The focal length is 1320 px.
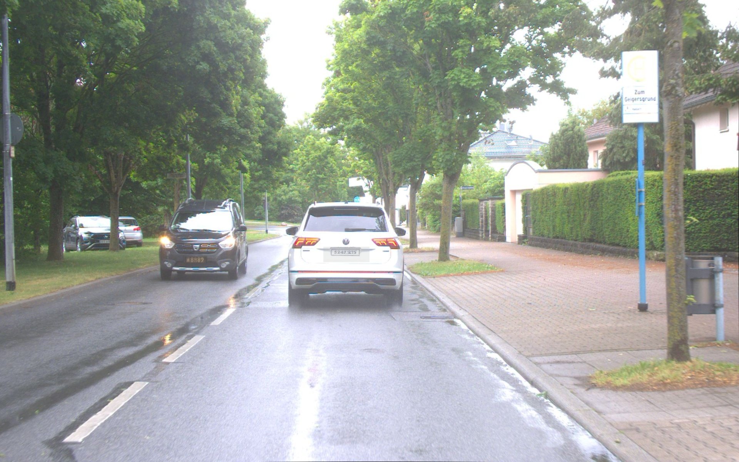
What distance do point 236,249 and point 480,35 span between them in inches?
392

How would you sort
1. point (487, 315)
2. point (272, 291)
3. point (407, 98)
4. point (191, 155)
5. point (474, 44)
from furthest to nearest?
point (191, 155)
point (407, 98)
point (474, 44)
point (272, 291)
point (487, 315)

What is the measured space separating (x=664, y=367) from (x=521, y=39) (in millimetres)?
25776

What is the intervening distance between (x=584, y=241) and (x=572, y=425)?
31.9 meters

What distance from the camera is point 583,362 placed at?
12.9 m

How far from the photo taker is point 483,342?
15124mm

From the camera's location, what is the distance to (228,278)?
28247 millimetres

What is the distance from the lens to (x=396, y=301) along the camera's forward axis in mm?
19820

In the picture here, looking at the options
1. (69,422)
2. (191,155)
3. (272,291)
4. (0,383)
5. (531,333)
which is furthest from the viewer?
(191,155)

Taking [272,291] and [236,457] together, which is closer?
[236,457]

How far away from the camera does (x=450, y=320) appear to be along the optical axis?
18.3 metres

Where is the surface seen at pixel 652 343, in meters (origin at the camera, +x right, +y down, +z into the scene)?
(2.94, 1.21, 13.62)

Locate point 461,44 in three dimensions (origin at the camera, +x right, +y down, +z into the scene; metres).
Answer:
(2.50, -4.77, 34.76)

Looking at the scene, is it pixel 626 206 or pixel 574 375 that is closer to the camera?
pixel 574 375

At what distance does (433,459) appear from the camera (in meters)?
8.00

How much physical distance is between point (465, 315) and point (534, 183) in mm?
37960

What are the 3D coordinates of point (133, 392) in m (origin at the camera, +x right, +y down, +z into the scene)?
(-1.86, 1.31, 10.49)

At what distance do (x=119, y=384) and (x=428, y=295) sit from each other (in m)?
12.8

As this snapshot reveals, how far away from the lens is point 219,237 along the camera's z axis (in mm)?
29267

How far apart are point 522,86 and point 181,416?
85.4 feet

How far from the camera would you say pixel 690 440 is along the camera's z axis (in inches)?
336

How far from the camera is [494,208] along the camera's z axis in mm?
67676

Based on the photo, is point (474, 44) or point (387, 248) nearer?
point (387, 248)
